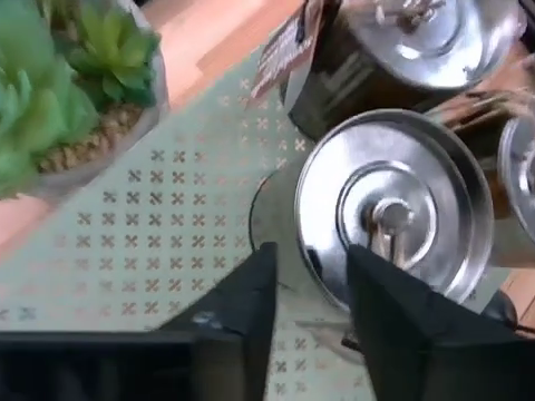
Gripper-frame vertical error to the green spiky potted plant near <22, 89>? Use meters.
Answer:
0.049 m up.
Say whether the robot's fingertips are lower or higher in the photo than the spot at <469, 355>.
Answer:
Higher.
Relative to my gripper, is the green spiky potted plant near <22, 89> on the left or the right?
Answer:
Left.
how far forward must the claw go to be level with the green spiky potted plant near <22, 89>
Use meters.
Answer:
0.071 m.
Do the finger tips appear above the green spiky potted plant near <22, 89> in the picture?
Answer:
No.
